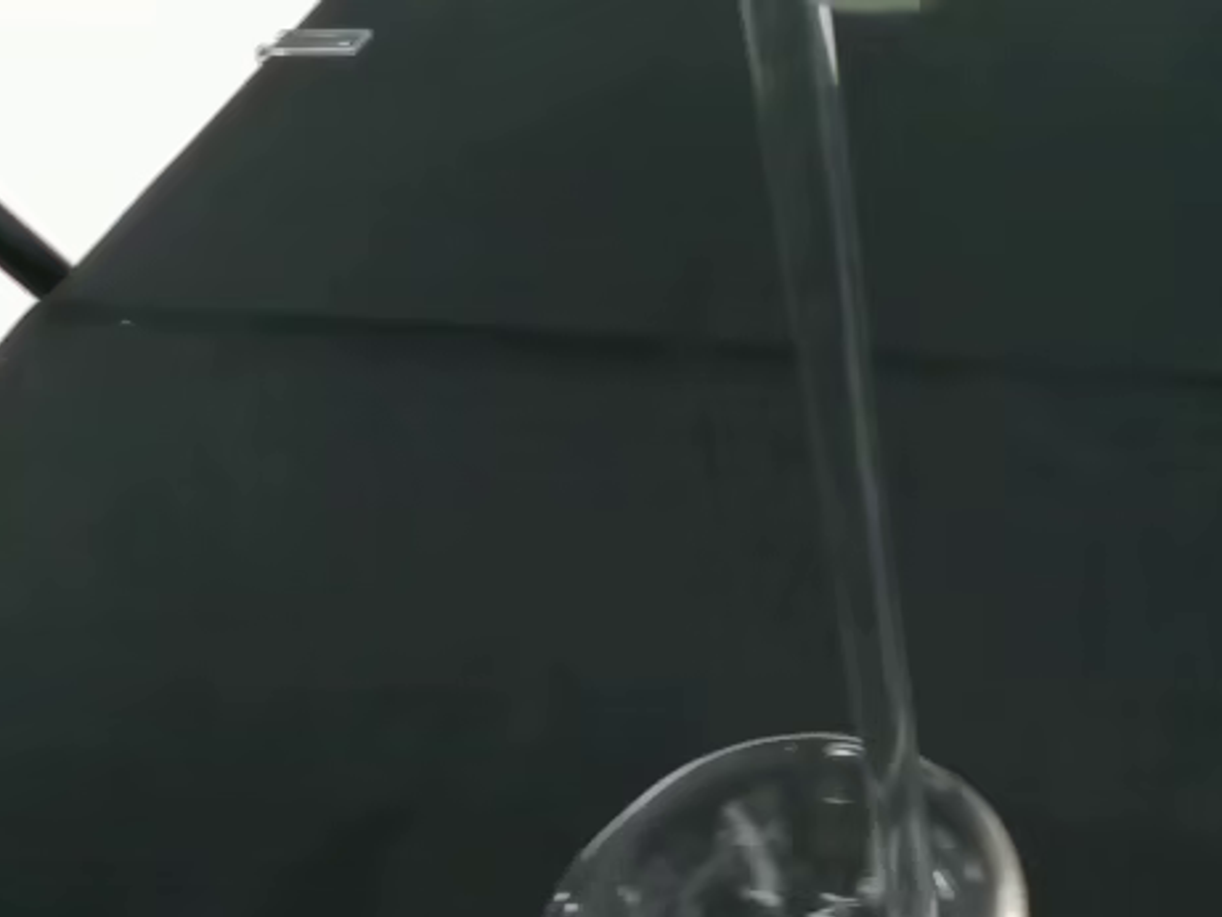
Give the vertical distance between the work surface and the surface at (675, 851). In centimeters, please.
8.4 centimeters
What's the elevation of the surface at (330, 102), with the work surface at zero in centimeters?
0.0 centimeters
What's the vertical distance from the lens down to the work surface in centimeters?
29.9 centimeters
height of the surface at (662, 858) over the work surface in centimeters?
8.4 centimeters
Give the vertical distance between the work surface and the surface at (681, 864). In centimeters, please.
8.0 centimeters
